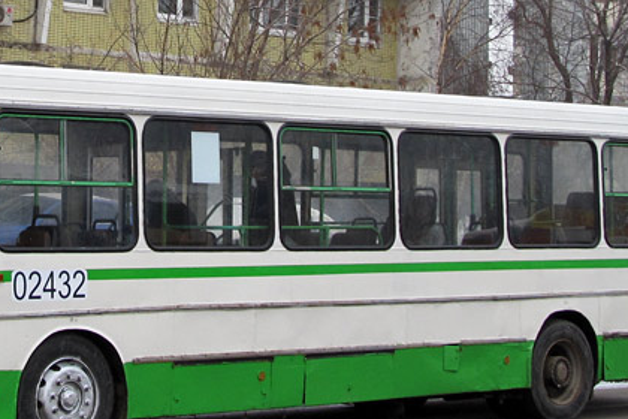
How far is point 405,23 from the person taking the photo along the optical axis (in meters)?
49.0

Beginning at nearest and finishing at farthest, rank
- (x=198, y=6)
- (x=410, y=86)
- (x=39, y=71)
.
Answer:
(x=39, y=71), (x=198, y=6), (x=410, y=86)

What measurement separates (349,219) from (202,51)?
16.7 metres

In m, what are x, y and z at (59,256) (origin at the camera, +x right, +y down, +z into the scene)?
(-1.72, 0.32, 11.84)

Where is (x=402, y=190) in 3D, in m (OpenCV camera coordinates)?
(0.71, -0.15, 14.25)

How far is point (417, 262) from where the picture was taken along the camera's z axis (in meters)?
14.3

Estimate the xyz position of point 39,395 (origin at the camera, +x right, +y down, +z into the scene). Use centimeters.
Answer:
(-183, 125, 1174)

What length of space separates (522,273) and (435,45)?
96.0 ft

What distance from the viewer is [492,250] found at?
14972 mm

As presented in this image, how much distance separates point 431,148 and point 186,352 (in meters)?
3.07

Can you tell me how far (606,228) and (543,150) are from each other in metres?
1.10

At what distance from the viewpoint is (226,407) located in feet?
42.3

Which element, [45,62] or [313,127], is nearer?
[313,127]

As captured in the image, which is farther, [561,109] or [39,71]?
[561,109]

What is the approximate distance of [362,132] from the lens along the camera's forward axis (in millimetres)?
13970

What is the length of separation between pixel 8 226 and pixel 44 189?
1.28 ft

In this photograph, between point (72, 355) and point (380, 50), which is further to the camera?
point (380, 50)

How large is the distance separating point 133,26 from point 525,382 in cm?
1703

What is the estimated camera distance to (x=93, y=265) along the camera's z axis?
1203 cm

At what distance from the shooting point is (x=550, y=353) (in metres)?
15.7

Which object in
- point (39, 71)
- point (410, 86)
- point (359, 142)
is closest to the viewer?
point (39, 71)

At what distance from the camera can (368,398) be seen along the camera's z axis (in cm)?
1401

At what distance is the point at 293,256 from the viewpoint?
13.4 m
